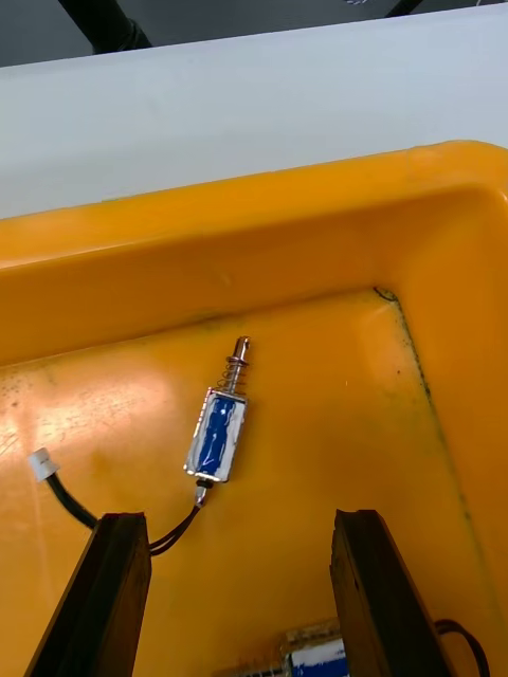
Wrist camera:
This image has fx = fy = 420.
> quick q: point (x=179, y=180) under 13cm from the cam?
no
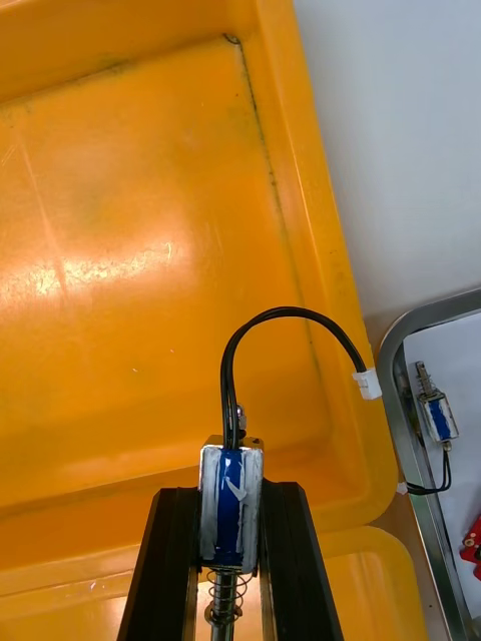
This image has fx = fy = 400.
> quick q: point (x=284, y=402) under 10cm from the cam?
no
